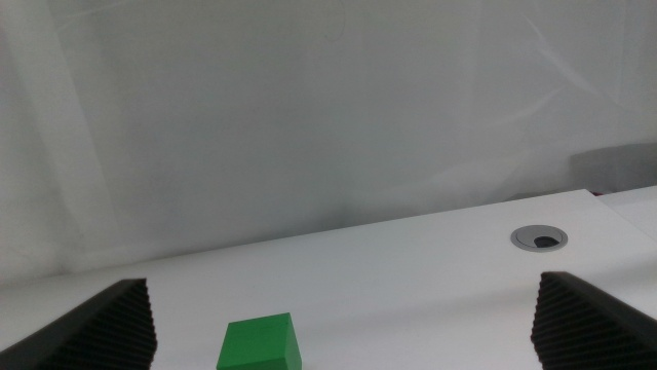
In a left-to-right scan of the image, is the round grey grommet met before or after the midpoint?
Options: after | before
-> after
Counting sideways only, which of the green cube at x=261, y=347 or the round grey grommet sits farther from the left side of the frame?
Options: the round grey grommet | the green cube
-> the round grey grommet
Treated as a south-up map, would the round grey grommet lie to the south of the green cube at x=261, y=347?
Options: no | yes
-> yes
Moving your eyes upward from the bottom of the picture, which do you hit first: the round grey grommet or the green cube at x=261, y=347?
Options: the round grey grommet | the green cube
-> the green cube
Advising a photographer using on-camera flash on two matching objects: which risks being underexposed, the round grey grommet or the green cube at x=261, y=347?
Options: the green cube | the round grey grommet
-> the round grey grommet
